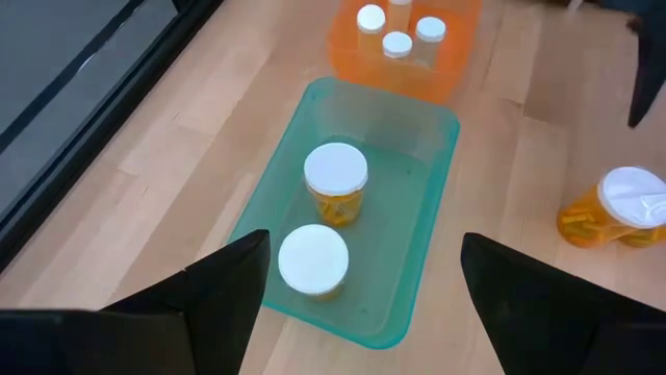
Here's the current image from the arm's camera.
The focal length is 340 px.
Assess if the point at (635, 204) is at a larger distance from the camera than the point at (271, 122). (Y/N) N
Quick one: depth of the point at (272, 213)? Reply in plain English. The point at (272, 213) lies at roughly 11.2 inches from the camera.
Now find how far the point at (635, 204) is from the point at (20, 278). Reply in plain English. Measured point to point, the point at (20, 278) and the point at (635, 204) are 18.8 inches apart.
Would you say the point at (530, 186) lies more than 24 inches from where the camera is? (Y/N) N
